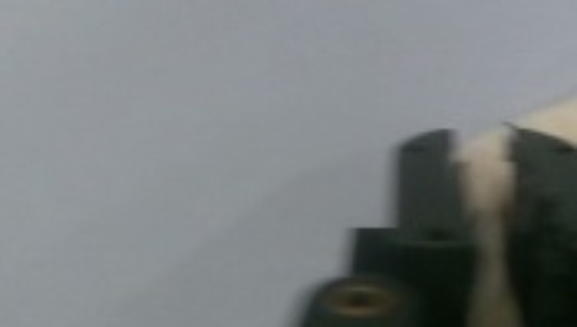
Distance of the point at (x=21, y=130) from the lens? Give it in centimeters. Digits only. 12.9
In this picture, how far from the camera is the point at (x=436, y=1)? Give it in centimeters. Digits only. 13.2
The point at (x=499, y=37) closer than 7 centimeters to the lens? no
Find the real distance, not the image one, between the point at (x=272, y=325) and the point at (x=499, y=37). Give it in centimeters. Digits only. 6.5
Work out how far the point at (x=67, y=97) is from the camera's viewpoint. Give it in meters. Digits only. 0.131
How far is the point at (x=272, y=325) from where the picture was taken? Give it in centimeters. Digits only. 10.8
